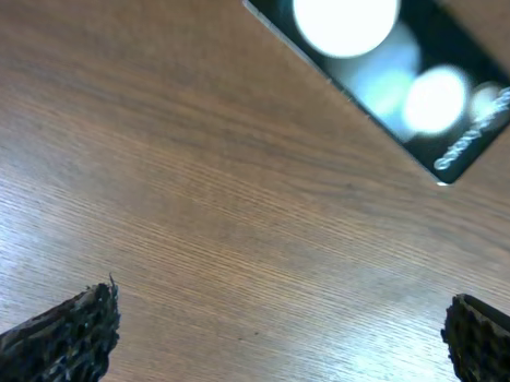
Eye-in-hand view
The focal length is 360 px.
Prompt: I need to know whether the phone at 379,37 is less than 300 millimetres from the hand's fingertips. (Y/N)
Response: Y.

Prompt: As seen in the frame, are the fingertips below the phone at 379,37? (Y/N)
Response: Y.

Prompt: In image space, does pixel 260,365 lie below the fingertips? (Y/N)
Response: Y.

